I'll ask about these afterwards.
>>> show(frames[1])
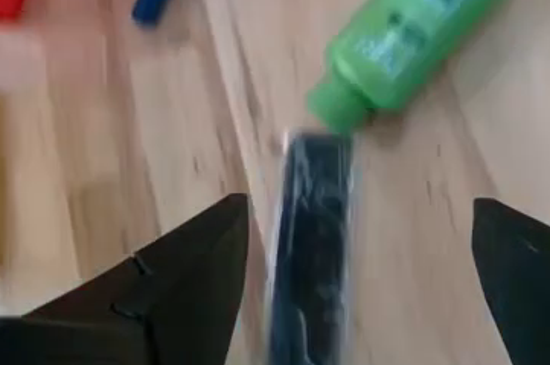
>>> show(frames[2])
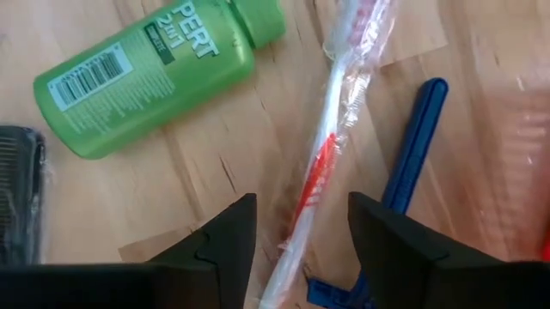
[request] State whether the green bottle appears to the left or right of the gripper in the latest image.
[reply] Left.
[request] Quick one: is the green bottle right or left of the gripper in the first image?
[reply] Right.
